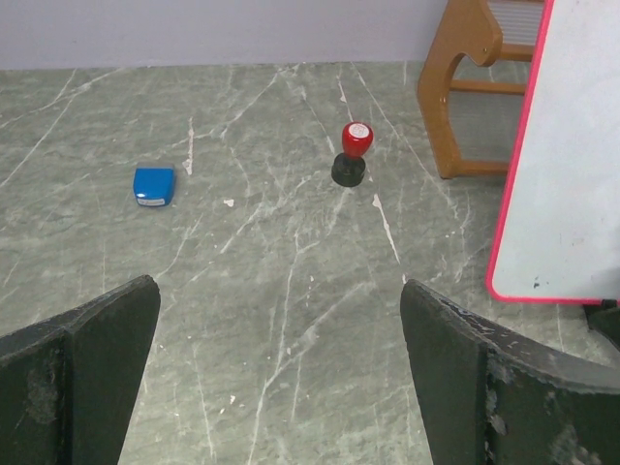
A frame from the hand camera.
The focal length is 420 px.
Is pixel 344,335 nearer than 900 mm to the camera or not? Return JSON.
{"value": true}
Let me know the depth of pixel 509,240. Give it in mm. A rough figure will do. Return JSON.
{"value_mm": 406}
Give the 3D distance separating pixel 186,72 and pixel 375,98. Give it in mm. A rough figure will do. Return JSON.
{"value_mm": 286}
